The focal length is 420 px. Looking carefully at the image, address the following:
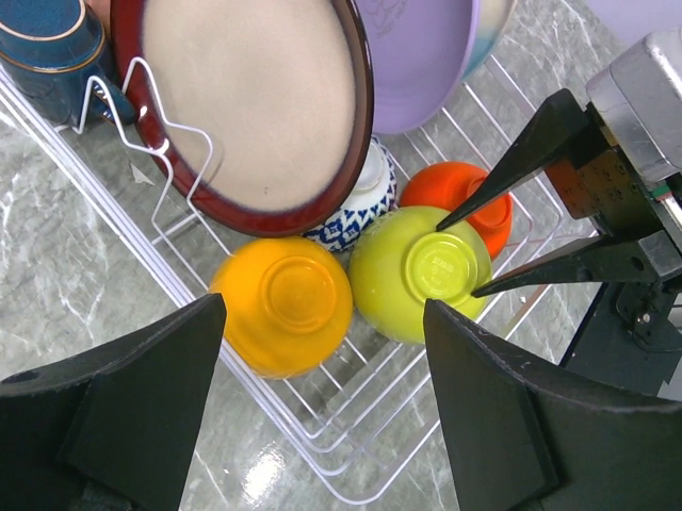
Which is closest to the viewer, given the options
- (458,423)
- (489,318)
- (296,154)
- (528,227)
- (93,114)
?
(458,423)

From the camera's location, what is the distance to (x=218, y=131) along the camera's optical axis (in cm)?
29.0

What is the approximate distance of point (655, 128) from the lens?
0.418ft

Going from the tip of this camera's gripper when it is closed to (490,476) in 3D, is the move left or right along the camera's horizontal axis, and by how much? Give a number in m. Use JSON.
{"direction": "right", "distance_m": 0.037}

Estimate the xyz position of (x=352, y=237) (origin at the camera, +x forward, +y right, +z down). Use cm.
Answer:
(33.2, 1.0, -1.6)

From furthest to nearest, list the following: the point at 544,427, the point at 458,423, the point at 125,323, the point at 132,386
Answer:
the point at 125,323 → the point at 458,423 → the point at 132,386 → the point at 544,427

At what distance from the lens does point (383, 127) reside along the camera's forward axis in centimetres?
34.3

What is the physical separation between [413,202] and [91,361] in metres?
0.318

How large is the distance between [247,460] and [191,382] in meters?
0.240

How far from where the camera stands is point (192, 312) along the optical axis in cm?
12.2

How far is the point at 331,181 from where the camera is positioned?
0.866 ft

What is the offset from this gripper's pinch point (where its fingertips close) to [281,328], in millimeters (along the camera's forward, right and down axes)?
(122, -32, 28)

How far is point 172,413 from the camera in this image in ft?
0.346

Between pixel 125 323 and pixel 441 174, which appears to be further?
pixel 441 174

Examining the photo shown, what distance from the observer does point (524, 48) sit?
1.705 feet

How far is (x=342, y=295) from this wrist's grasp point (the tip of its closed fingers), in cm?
14.6

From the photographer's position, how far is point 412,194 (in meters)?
0.376

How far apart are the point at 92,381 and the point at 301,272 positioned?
0.210 metres

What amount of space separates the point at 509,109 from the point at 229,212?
14.16 inches

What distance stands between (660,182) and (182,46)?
0.277m

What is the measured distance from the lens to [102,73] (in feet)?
0.898

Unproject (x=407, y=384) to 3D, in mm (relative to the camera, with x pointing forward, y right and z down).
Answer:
(377, 62, 115)

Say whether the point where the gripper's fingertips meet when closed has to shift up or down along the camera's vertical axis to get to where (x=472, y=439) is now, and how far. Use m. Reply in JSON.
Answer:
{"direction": "down", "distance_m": 0.025}

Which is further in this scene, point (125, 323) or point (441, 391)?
point (125, 323)

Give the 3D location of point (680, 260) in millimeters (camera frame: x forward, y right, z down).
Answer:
(173, 143, 1)

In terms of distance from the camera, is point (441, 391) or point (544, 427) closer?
point (544, 427)

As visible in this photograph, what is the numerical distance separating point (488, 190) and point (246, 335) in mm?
177
